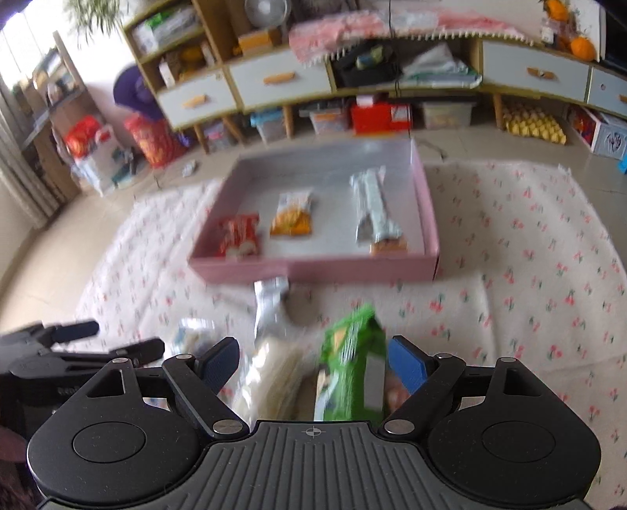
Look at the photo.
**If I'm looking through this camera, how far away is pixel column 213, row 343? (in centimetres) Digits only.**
27.6

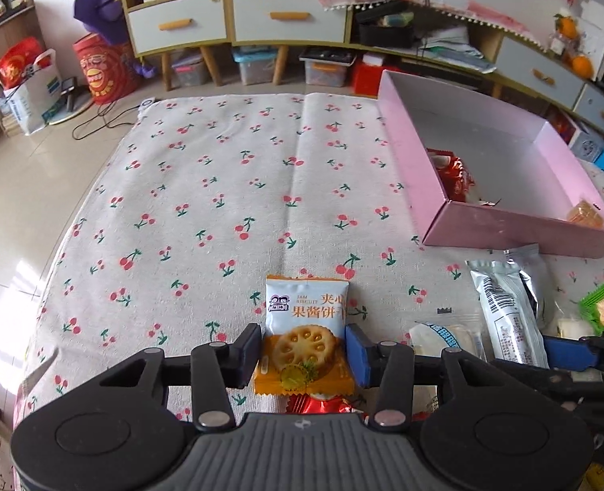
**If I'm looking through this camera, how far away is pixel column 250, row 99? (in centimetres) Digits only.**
30.5

